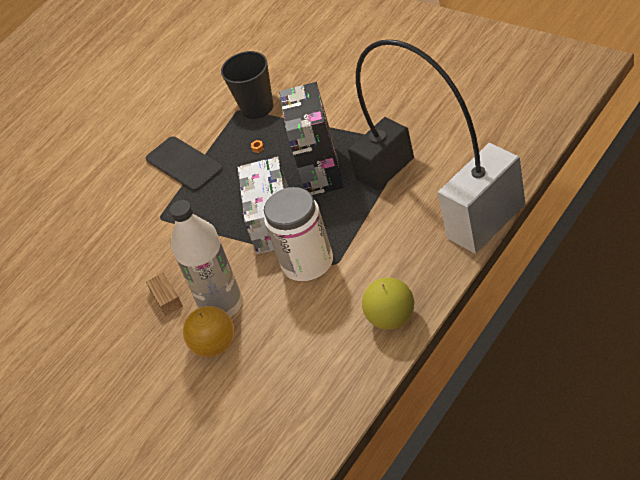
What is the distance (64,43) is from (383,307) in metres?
1.030

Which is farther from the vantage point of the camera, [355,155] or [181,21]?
[181,21]

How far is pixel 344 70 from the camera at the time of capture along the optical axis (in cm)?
217.0

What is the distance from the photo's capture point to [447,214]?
1.801 meters

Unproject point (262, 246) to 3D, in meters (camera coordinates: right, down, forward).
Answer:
(-0.090, 0.010, 1.903)

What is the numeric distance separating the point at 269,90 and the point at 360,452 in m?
0.720

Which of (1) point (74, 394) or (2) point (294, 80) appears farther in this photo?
(2) point (294, 80)

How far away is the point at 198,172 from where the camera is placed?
2.058 metres

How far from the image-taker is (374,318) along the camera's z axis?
172.6cm

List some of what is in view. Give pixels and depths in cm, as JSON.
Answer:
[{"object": "phone", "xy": [184, 163], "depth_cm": 208.1}, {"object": "block", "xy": [164, 294], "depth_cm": 186.7}]

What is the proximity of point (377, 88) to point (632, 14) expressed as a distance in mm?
1425

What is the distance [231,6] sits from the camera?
7.776 ft

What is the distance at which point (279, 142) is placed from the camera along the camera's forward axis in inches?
81.81

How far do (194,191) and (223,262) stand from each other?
11.62 inches

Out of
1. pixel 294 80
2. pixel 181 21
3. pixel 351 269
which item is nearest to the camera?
pixel 351 269

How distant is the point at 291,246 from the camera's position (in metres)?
1.792

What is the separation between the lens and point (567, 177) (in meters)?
2.942

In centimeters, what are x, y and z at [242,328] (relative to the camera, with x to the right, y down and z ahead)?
(-11.6, 13.2, 182.3)
